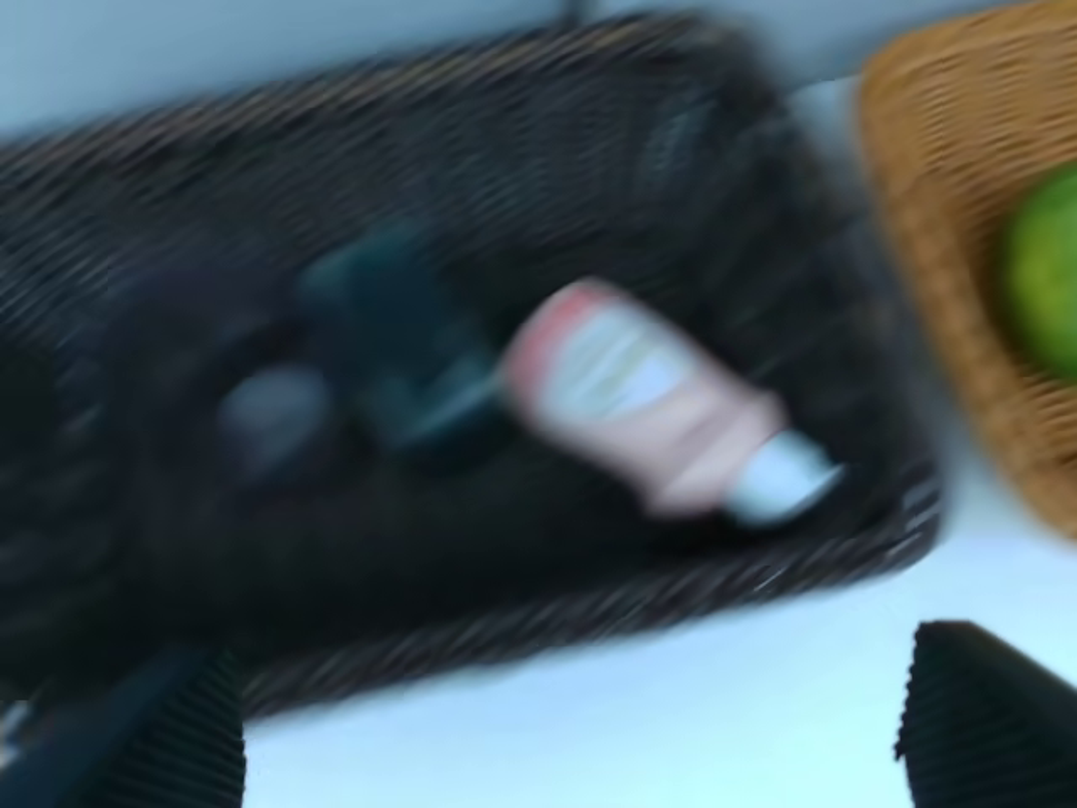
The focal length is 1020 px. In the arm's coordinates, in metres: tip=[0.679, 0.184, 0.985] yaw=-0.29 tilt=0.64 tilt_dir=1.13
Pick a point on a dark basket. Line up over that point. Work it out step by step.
Dark basket: pixel (557, 606)
Going straight down, the gripper lands at: (493, 655)
Gap right in the image ~ 0.017 m
Gap up in the image ~ 0.012 m
Image right, in the arm's axes = (cos(yaw), sin(yaw)) = (cos(-0.29), sin(-0.29)) = (0.958, -0.286)
Image up, in the arm's axes = (-sin(yaw), cos(yaw)) = (0.286, 0.958)
Move = gap right * image right + gap up * image up = 0.017 * (0.958, -0.286) + 0.012 * (0.286, 0.958) = (0.020, 0.007) m
Target = tip + move = (0.679, 0.184) + (0.020, 0.007) = (0.699, 0.191) m
Length of the move = sqrt(0.020**2 + 0.007**2) = 0.021 m
Lined up before the move (within 0.02 m)? 0.021 >= 0.02, so no
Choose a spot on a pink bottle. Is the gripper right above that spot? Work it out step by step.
Pink bottle: pixel (648, 404)
Going straight down, the gripper lands at: (493, 655)
Gap right in the image ~ 0.053 m
Gap up in the image ~ 0.079 m
Image right, in the arm's axes = (cos(yaw), sin(yaw)) = (cos(-0.29), sin(-0.29)) = (0.958, -0.286)
Image up, in the arm's axes = (-sin(yaw), cos(yaw)) = (0.286, 0.958)
Move = gap right * image right + gap up * image up = 0.053 * (0.958, -0.286) + 0.079 * (0.286, 0.958) = (0.073, 0.061) m
Target = tip + move = (0.679, 0.184) + (0.073, 0.061) = (0.752, 0.245) m
Length of the move = sqrt(0.073**2 + 0.061**2) = 0.095 m
Lined up (within 0.02 m)? 0.095 >= 0.02, so no
